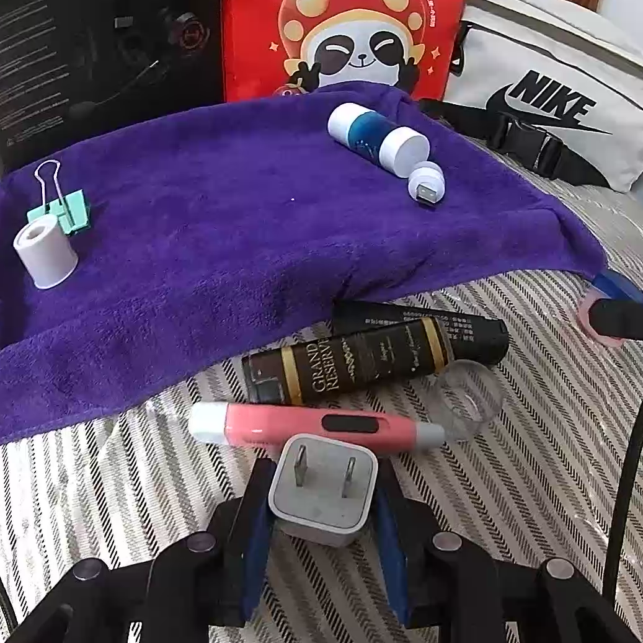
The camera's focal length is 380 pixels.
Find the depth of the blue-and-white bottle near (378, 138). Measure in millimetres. about 219 millimetres
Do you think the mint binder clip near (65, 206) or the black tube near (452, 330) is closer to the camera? the black tube
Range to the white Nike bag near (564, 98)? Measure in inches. about 10.1 inches
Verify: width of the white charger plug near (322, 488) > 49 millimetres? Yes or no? no
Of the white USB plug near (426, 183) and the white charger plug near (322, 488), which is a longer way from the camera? the white USB plug
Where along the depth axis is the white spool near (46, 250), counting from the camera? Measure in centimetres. about 14.9 centimetres
